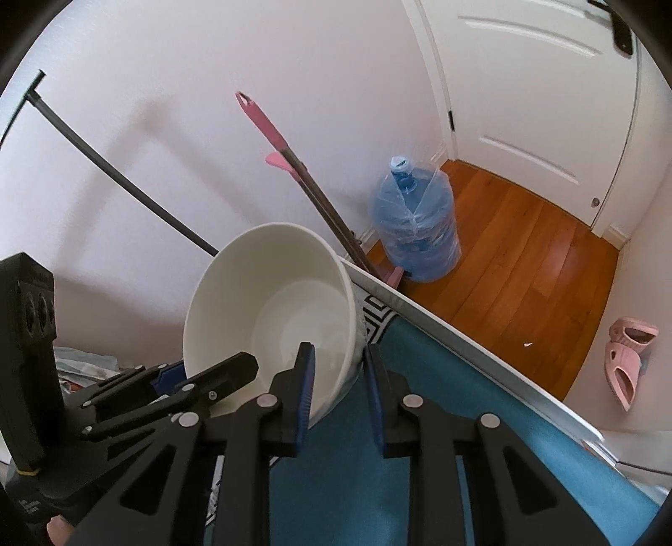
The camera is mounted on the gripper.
the surface at <440, 388> z-depth:
14.3 cm
extra depth of the surface at <487, 290> over the surface at <186, 274>:
20.9 cm
the surface at <407, 358> camera range:
16.0 cm
nearer item, the surface at <342, 65> vs the surface at <462, 151>:
the surface at <342, 65>
